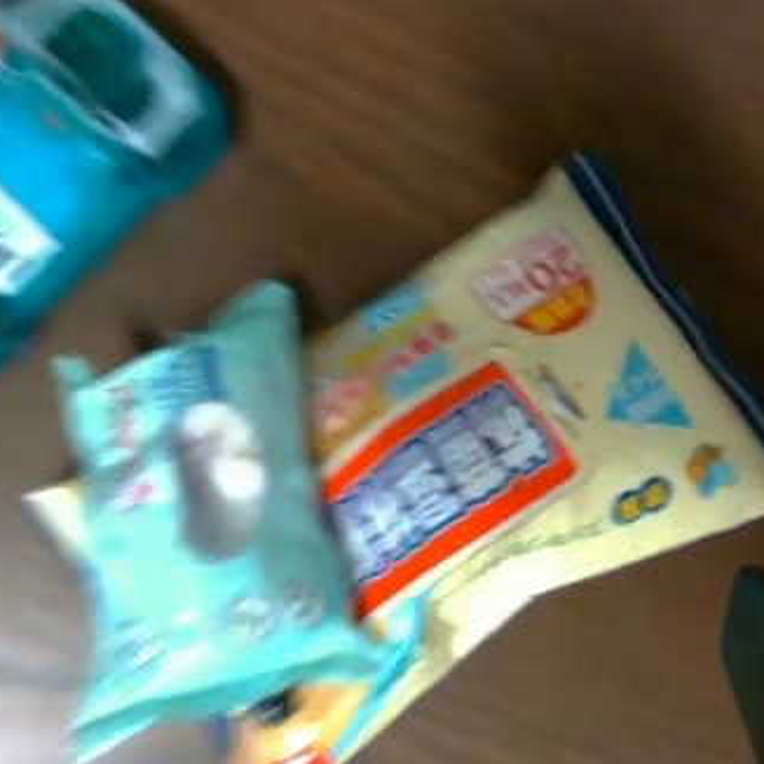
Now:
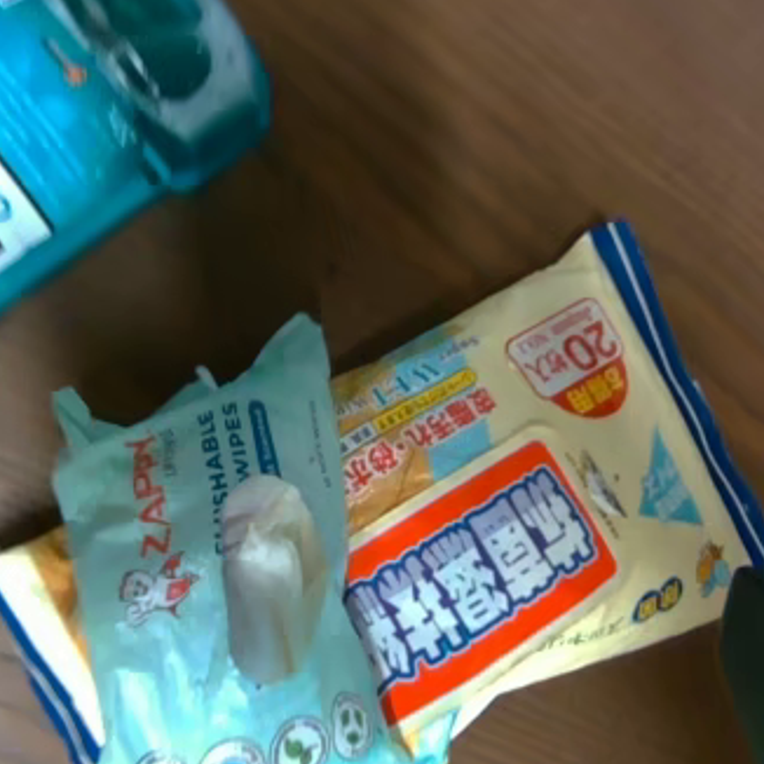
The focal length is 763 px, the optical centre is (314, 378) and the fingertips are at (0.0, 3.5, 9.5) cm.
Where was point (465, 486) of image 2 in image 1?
[421, 406]
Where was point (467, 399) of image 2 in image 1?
[427, 332]
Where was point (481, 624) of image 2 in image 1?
[436, 523]
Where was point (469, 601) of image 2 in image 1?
[424, 504]
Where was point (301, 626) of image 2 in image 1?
[238, 520]
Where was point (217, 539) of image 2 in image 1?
[168, 454]
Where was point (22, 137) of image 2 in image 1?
[31, 179]
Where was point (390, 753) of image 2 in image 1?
[345, 631]
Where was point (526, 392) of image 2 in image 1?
[485, 319]
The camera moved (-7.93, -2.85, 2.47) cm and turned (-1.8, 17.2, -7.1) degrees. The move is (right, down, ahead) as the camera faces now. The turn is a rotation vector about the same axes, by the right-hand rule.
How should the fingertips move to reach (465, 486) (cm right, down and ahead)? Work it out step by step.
Match in image 1: (421, 406)
Lens distortion: small
Corrected for the turn = (421, 406) rotated by (1.8, -17.2, 7.1) degrees = (188, 381)
Disparity in x = 188 − 465 = -277 px
Pixels from centre = 188 − 314 = -126 px
Depth = (focal length × move right − pixels from centre × move ahead) ÷ disparity = (763 × (-7.93) − (-126) × 2.47) ÷ (-277) = (-6050.59 − (-311.22)) ÷ (-277) = -5739.37 ÷ (-277) = 20.7 cm
Right of the camera = (x − centre x) × depth ÷ focal length = (465 − 314) × 20.7 ÷ 763 = 4.1 cm
Down from the camera = (y − centre y) × depth ÷ focal length = (486 − 378) × 20.7 ÷ 763 = 2.9 cm
From the fingertips = (right, down, depth) − fingertips = (4.1, 2.9, 20.7) − (0.0, 3.5, 9.5) = (4.1, -0.6, 11.2) cm
Between the fingers? no
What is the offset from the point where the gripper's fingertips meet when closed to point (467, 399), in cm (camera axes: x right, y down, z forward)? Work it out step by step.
Match in image 1: (427, 332)
Lens distortion: small
Corrected for the turn = (427, 332) rotated by (1.8, -17.2, 7.1) degrees = (203, 308)
Disparity in x = 203 − 467 = -264 px
Pixels from centre = 203 − 314 = -111 px
Depth = (focal length × move right − pixels from centre × move ahead) ÷ disparity = (763 × (-7.93) − (-111) × 2.47) ÷ (-264) = (-6050.59 − (-274.17)) ÷ (-264) = -5776.42 ÷ (-264) = 21.9 cm
Right of the camera = (x − centre x) × depth ÷ focal length = (467 − 314) × 21.9 ÷ 763 = 4.4 cm
Down from the camera = (y − centre y) × depth ÷ focal length = (399 − 378) × 21.9 ÷ 763 = 0.6 cm
From the fingertips = (right, down, depth) − fingertips = (4.4, 0.6, 21.9) − (0.0, 3.5, 9.5) = (4.4, -2.9, 12.4) cm
Between the fingers? no
